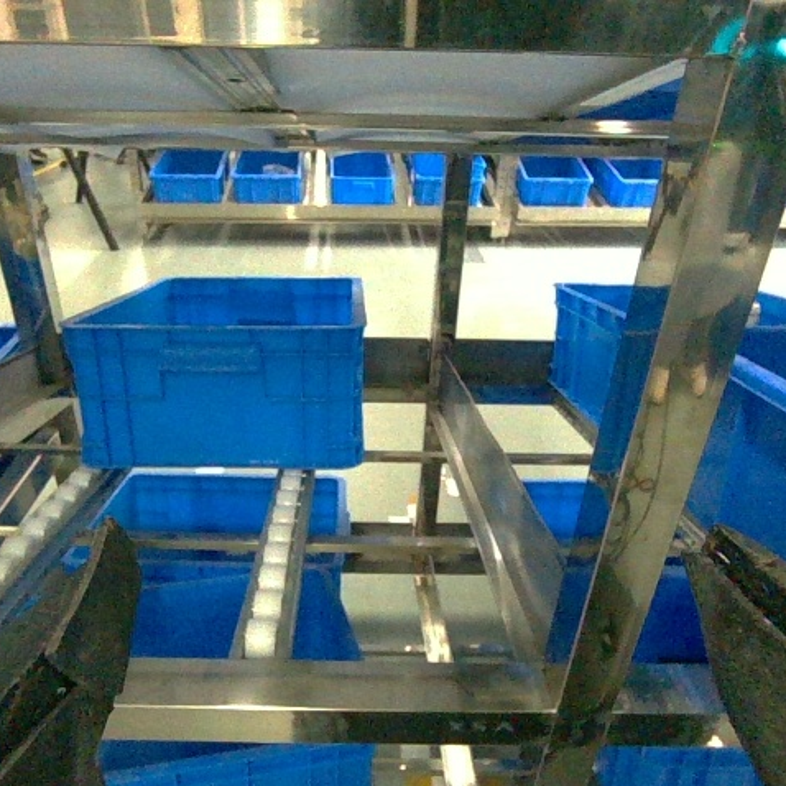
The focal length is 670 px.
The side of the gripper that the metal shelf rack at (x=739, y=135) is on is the right.
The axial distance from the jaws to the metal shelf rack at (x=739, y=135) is 191 mm.
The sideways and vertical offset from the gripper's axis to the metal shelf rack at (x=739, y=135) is 136 mm right and 33 mm up.
